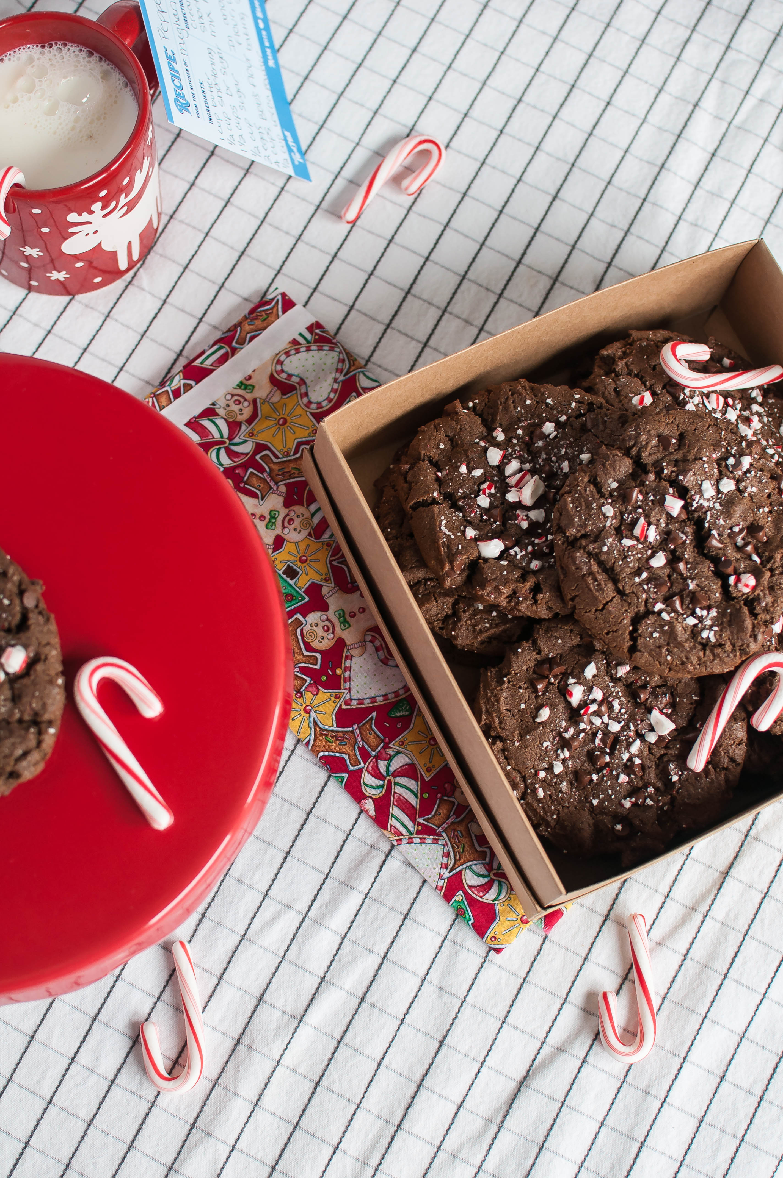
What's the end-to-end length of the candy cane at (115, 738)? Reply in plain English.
2.1 inches.

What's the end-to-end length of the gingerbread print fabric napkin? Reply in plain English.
11.3 inches.

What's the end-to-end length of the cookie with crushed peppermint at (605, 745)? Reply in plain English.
4.3 inches.

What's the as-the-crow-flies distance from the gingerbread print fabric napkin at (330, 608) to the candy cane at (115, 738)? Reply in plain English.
Approximately 6.2 inches.

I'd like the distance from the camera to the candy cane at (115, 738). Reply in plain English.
It's roughly 12.8 inches from the lens.

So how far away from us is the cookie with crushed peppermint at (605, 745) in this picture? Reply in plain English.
Approximately 16.7 inches.

